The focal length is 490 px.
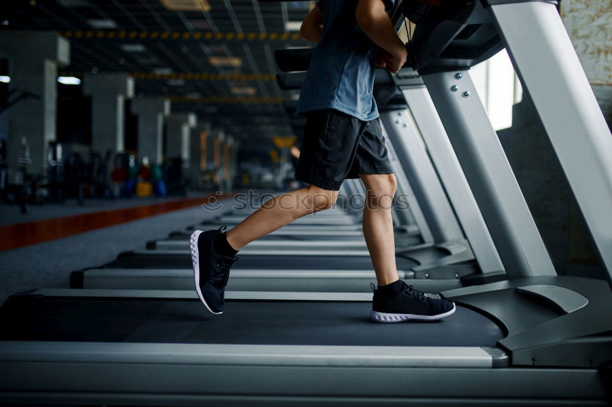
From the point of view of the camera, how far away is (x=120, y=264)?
2502mm

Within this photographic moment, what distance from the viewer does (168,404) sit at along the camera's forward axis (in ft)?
3.83

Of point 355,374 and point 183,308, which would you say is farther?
point 183,308

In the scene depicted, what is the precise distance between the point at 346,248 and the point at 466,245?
0.88 meters

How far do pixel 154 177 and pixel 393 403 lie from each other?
41.6ft

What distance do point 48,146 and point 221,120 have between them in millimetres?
15204

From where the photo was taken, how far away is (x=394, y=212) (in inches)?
197

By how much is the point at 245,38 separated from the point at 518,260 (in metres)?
9.36

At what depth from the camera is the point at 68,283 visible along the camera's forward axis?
255 centimetres

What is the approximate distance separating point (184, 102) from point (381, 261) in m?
18.8

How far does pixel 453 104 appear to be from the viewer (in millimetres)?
1923

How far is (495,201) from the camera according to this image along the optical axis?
1893 millimetres

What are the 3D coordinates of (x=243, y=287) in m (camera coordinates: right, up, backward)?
(-0.28, -0.38, -2.23)

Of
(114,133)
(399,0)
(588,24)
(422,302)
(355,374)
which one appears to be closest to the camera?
(355,374)

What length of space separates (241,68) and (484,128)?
11.9m

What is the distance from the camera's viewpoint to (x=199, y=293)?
59.7 inches

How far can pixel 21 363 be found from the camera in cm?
117

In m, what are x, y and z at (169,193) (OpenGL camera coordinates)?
(-3.78, 0.29, -13.70)

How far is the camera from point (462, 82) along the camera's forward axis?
1.93 metres

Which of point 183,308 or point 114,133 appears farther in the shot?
point 114,133

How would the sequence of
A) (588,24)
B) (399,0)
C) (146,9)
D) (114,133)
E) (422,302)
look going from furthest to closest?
(114,133) → (146,9) → (588,24) → (399,0) → (422,302)

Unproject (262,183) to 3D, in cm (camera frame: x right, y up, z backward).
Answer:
(-220, 103, -2512)

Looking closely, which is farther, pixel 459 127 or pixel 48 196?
pixel 48 196
